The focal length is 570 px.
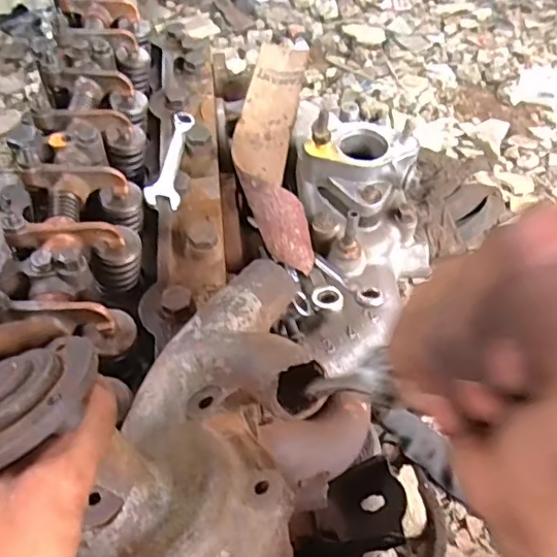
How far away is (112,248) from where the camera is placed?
36.4 cm

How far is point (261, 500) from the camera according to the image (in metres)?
0.23

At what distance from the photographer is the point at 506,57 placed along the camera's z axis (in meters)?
1.62

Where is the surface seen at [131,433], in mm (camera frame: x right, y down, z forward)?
(-74, 78, 288)

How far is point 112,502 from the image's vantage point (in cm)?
22.4

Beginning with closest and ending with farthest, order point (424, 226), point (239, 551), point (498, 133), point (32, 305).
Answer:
point (239, 551) < point (32, 305) < point (424, 226) < point (498, 133)

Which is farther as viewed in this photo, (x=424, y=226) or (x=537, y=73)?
(x=537, y=73)

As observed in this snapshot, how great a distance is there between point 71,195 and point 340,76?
1.29 m

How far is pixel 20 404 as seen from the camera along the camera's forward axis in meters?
0.20

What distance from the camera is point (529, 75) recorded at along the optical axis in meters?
1.50

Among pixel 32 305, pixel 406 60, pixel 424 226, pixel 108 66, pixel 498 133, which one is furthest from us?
pixel 406 60

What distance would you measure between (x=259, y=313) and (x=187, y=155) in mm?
196

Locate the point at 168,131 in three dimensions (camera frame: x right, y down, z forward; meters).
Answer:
(-0.092, -0.123, 0.479)

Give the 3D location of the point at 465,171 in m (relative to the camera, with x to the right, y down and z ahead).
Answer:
(0.417, -0.238, 1.277)

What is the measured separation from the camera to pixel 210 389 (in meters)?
0.29

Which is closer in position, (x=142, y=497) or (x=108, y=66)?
(x=142, y=497)

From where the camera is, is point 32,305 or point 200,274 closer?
point 32,305

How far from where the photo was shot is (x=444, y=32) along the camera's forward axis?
170.8 cm

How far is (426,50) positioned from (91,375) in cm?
166.0

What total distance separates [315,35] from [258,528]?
161.8 cm

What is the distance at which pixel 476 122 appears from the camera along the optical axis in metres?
1.42

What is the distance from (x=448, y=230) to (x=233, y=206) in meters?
0.80

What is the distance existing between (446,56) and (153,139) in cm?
137.5
